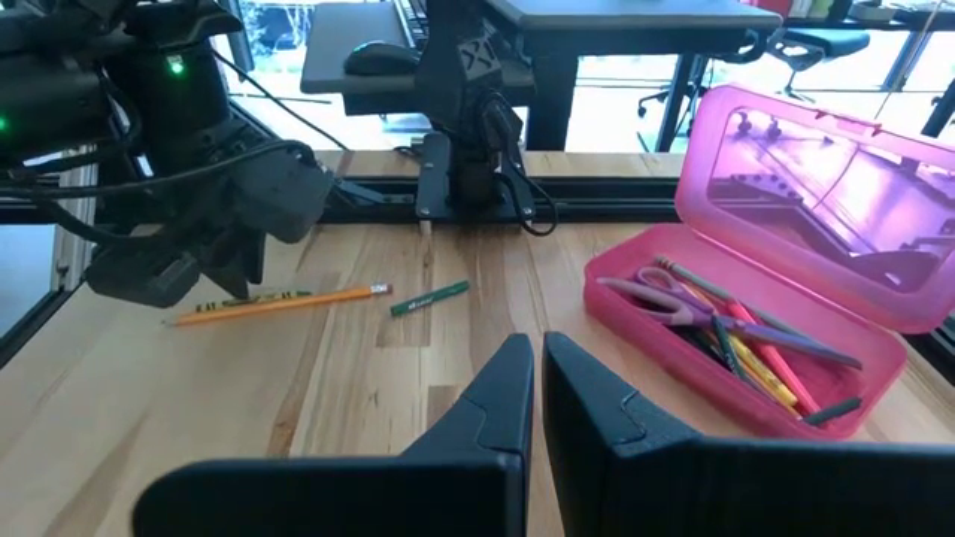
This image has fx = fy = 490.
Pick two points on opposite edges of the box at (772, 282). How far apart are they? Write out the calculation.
True size ~ 21.7 cm
Edge pixels: (697, 390), (881, 127)
Size in the image = sqrt((881 - 697)**2 + (390 - 127)**2) = 321 px
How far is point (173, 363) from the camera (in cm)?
36.6
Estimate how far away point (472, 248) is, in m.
0.497
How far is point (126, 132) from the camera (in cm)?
28.3
